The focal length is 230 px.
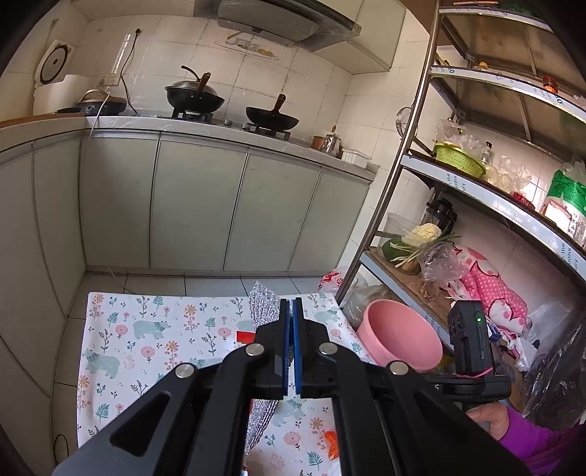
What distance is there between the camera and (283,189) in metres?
1.08

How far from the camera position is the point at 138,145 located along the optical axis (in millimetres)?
683

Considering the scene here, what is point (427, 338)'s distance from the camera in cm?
47.0

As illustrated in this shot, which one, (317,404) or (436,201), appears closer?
(317,404)

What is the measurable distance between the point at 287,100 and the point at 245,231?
1000 millimetres

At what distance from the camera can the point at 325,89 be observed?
4.541 ft

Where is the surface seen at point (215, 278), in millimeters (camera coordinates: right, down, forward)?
(-424, 165, 1206)

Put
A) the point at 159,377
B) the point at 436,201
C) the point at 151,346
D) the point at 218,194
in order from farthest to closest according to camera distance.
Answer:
the point at 218,194 → the point at 436,201 → the point at 151,346 → the point at 159,377

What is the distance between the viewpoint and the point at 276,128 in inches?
44.38

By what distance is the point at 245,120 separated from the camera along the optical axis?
4.298ft

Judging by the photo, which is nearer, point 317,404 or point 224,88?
point 317,404

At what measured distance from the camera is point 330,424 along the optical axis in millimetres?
253

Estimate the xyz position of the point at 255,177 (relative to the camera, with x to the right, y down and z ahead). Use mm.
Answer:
(-166, -328, 988)

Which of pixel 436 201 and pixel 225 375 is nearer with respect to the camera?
pixel 225 375

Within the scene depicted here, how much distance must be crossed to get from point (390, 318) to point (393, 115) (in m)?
1.22

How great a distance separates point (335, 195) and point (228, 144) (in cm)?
65.2

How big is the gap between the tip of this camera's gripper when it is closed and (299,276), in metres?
1.35

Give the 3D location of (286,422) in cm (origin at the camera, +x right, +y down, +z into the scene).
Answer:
(-0.7, 23.8, 24.3)

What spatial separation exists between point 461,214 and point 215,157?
1.11 m

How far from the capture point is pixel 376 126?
4.053 feet

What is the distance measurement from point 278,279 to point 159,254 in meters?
0.72

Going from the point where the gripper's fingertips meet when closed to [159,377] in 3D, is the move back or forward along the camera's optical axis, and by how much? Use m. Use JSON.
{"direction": "forward", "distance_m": 0.107}

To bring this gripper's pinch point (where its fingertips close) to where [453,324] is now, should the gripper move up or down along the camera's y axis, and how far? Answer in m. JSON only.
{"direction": "down", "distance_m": 0.059}

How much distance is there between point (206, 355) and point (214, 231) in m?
0.82

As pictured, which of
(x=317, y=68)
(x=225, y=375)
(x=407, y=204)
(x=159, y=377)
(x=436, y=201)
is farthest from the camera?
(x=317, y=68)

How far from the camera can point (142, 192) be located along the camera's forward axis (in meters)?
0.79

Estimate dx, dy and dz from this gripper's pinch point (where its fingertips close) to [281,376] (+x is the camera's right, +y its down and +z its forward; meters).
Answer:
(-0.003, 0.010, -0.061)
